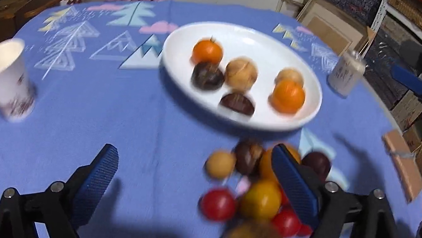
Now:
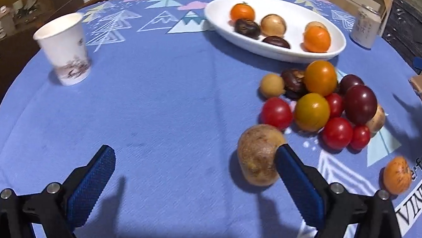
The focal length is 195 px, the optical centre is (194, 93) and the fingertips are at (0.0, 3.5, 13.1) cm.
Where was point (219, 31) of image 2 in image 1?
[174, 80]
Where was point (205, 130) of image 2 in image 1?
[139, 210]
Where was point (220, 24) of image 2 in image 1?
[178, 68]
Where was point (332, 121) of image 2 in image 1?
[280, 214]
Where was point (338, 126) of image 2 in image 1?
[285, 221]
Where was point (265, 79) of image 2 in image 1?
[214, 157]
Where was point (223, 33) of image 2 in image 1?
[178, 84]
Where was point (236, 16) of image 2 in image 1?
[199, 57]
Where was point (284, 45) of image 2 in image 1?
[246, 109]
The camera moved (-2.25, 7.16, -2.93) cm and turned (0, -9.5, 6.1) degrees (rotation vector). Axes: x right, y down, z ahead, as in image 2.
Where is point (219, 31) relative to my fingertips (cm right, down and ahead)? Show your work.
Same point in image 1: (174, 80)
Lens distortion: small
Corrected for the turn = (174, 80) rotated by (0, 9.5, -6.1) degrees = (205, 81)
Disparity in y = 81 - 31 = 50 px
Pixels from centre = 81 - 93 = -12 px
Depth = (focal length * move down - pixels from centre * move ahead) / disparity = (195 * 7.16 - (-12) * (-2.93)) / 50 = (1396.2 - 35.16) / 50 = 1361.04 / 50 = 27.2 cm
Right of the camera ~ 3.7 cm
Down from the camera ~ -8.9 cm
From the fingertips = (right, down, depth) - fingertips = (3.7, -8.9, 27.2) - (0.0, 3.5, 13.1) = (3.7, -12.4, 14.1) cm
Is that point where the fingertips would close? no
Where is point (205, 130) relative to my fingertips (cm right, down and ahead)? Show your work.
Same point in image 1: (139, 210)
Lens distortion: too large to triangulate
Depth ~ 17.8 cm
Right of the camera ~ 1.1 cm
Down from the camera ~ 3.5 cm
From the fingertips = (right, down, depth) - fingertips = (1.1, 3.5, 17.8) - (0.0, 3.5, 13.1) = (1.1, 0.0, 4.7) cm
Is that point where the fingertips would close? no
